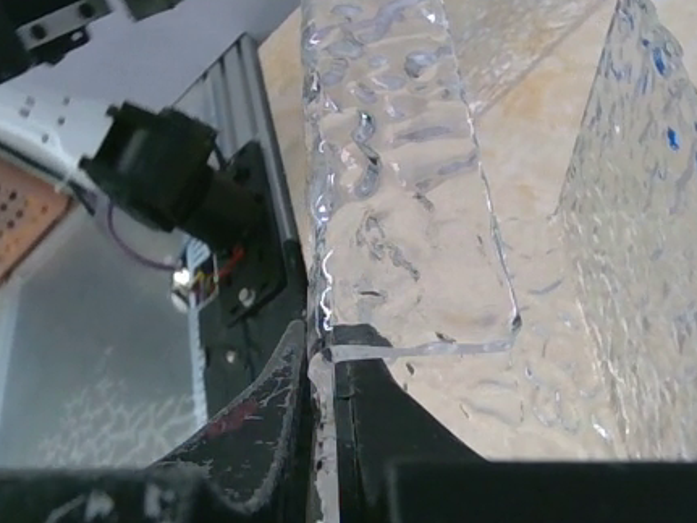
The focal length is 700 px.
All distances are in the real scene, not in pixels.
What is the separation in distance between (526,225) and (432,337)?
1.095 feet

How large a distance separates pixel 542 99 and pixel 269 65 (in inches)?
15.10

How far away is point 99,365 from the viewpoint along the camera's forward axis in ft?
2.341

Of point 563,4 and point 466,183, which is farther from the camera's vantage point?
point 563,4

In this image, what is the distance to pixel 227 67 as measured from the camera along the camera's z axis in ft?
2.710

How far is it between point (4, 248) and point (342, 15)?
0.985m

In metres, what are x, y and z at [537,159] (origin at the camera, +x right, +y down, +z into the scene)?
(0.120, -0.065, 0.441)

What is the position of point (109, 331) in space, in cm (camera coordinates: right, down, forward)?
(-24.9, 7.2, 73.3)

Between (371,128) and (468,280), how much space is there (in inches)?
1.31

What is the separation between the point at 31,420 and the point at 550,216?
0.620 meters

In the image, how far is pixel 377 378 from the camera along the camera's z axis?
108 mm

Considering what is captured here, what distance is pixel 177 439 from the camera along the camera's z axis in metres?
0.567

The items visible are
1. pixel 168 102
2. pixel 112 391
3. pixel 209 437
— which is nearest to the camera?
pixel 209 437

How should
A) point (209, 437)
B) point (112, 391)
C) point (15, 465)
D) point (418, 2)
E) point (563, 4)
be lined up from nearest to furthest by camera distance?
point (209, 437)
point (418, 2)
point (563, 4)
point (112, 391)
point (15, 465)

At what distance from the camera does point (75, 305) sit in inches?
32.31

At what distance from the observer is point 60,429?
0.708 metres

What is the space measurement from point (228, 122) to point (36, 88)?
0.828 feet

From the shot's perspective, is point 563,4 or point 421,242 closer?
point 421,242

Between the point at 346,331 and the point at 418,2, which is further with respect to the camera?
the point at 418,2

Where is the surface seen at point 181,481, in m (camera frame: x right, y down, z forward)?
(-0.008, 0.010, 0.034)

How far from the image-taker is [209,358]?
1.912ft

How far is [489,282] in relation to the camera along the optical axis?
0.336 feet

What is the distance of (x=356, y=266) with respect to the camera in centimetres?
10.4
